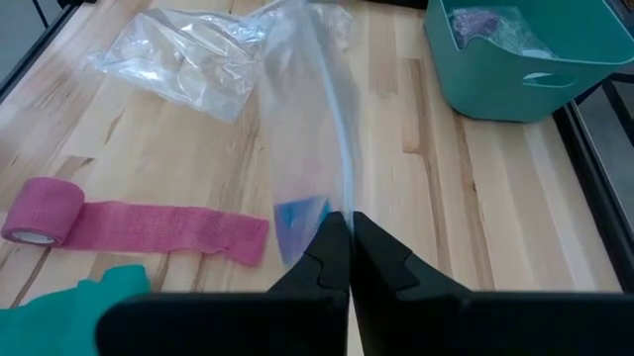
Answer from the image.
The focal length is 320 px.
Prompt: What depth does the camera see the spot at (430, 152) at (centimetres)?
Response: Approximately 41.0 centimeters

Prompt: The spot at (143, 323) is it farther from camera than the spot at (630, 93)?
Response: No

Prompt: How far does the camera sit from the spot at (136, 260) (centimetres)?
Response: Approximately 30.7 centimeters

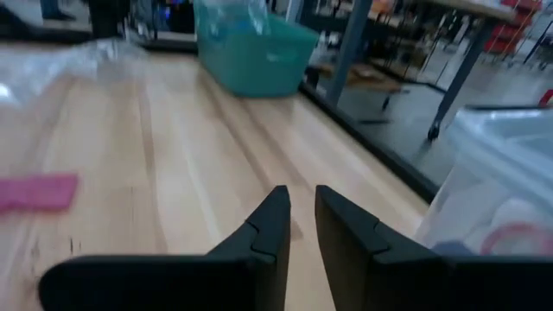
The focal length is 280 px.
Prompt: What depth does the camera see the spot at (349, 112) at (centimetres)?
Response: Approximately 260.8 centimeters

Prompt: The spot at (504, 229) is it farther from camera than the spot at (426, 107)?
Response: No

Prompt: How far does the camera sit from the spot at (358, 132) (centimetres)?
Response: Approximately 46.3 centimeters

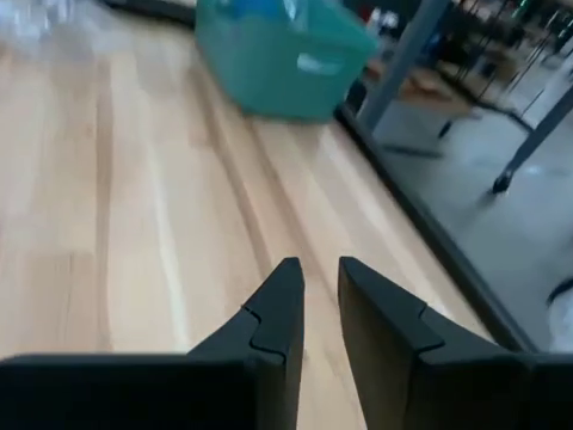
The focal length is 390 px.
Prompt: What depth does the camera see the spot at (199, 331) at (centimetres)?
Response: Approximately 25.2 centimeters

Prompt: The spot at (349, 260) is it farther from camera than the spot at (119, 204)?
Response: No

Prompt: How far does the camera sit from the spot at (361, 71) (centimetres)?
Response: Approximately 48.3 centimeters

